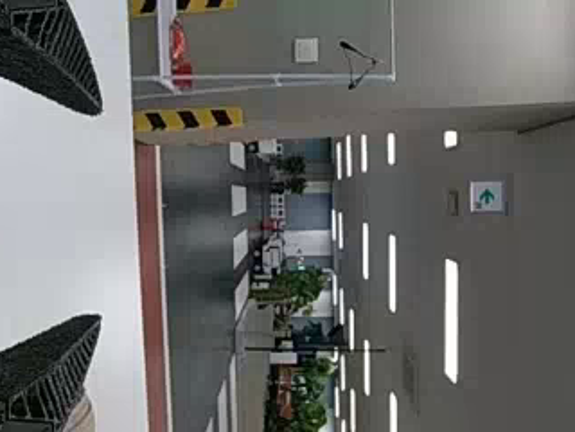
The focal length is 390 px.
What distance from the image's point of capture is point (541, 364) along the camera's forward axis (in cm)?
273.6

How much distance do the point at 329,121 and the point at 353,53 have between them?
39.4 cm

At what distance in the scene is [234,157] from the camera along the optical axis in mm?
7269

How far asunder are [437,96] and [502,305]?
6.473 feet

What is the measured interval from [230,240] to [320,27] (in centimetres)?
492.7

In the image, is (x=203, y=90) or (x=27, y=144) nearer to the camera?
(x=27, y=144)

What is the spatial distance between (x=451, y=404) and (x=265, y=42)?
4.12 m

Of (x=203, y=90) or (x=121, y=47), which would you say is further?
(x=203, y=90)

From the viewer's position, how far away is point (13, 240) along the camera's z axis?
360 millimetres

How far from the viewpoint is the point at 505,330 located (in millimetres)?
3177

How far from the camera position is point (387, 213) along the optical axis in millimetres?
6961

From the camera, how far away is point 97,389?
512 mm

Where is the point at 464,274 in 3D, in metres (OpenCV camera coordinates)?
(1.700, 0.566, 3.906)

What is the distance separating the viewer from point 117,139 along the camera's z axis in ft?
1.90

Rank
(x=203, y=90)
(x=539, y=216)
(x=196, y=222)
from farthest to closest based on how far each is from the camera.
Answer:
(x=196, y=222) > (x=539, y=216) > (x=203, y=90)

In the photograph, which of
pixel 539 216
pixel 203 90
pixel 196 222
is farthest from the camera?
pixel 196 222

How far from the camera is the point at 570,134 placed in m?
2.40

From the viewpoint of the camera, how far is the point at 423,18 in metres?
2.07

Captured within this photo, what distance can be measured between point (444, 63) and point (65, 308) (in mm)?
2162

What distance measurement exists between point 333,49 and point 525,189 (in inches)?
69.25

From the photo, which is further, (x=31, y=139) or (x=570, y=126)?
(x=570, y=126)

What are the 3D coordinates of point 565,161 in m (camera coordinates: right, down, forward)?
(1.656, -0.329, 2.458)

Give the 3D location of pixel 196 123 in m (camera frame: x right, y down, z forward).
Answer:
(-0.517, -0.525, 2.168)
